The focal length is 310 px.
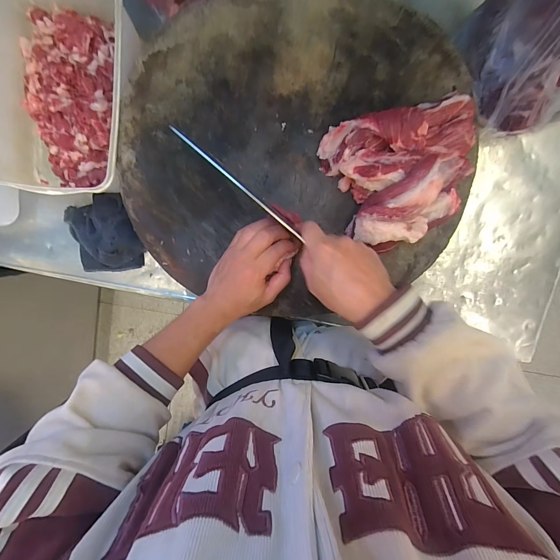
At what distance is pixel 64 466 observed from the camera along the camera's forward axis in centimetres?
24.7

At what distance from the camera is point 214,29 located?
1.276 ft

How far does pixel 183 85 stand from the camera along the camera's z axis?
0.398m

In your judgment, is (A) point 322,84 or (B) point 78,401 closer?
(B) point 78,401

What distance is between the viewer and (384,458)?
23.4cm

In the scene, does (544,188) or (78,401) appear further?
(544,188)

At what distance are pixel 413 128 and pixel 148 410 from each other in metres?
0.428

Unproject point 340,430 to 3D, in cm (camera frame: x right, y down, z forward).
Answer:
(5.0, 12.6, 26.1)

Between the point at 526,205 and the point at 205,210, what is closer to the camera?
the point at 205,210

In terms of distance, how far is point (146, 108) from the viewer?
0.404 metres

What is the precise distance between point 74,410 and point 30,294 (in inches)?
25.76

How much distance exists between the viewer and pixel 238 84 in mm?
397

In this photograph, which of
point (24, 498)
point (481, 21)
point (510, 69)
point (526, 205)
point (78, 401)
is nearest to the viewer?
point (24, 498)

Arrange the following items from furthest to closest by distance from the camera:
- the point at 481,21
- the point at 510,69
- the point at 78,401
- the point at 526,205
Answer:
the point at 526,205 → the point at 481,21 → the point at 510,69 → the point at 78,401

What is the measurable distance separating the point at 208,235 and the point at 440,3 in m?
0.483

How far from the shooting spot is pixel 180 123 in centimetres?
40.7

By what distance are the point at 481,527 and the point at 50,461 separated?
1.007 ft

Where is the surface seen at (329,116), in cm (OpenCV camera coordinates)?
(6.5, -21.3, 40.5)

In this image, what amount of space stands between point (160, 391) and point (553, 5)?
22.77 inches

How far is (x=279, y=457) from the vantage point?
26.2 centimetres

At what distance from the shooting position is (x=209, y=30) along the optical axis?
0.389 metres

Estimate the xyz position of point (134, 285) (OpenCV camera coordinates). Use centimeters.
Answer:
(-24.8, 0.9, 52.9)

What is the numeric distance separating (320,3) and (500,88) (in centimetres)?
24.5
